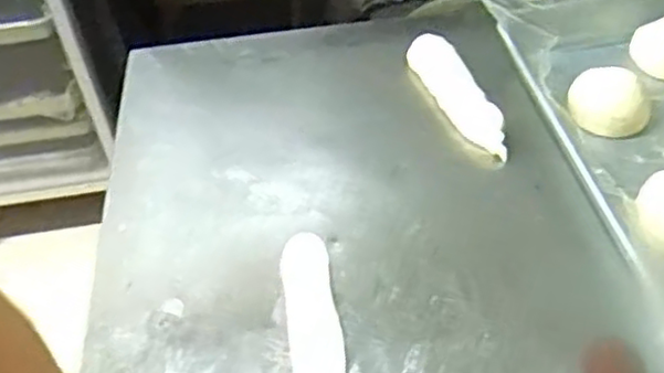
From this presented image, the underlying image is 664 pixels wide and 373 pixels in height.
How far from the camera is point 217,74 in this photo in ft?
2.843

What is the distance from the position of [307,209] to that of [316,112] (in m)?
0.143

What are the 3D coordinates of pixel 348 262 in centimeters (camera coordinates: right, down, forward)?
(1.4, 6.1, 62.4)

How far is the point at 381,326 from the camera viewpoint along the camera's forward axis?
22.44 inches

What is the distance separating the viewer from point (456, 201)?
26.56 inches

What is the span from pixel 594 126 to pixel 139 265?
410 millimetres

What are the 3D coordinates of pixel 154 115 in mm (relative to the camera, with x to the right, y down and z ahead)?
(-181, -73, 814)

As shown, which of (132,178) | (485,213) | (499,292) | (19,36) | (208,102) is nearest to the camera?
(499,292)

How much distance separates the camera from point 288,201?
684 mm

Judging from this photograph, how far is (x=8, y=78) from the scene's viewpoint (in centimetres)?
161.5

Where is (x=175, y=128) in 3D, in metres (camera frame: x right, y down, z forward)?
(-0.157, -0.059, 0.799)

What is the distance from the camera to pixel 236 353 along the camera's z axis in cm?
56.3

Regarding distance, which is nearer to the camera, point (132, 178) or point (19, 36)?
point (132, 178)

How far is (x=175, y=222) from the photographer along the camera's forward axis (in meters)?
0.679

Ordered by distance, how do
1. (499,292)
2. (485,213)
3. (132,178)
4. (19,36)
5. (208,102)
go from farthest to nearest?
(19,36)
(208,102)
(132,178)
(485,213)
(499,292)

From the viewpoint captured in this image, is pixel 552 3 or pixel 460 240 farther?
pixel 552 3

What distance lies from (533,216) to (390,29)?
32.3 cm

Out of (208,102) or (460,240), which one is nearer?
(460,240)

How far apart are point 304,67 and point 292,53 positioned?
29mm

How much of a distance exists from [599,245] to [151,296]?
35.2 centimetres

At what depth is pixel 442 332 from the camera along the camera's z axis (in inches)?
21.85

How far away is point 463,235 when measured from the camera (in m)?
0.645

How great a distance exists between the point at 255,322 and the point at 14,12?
1.150 m
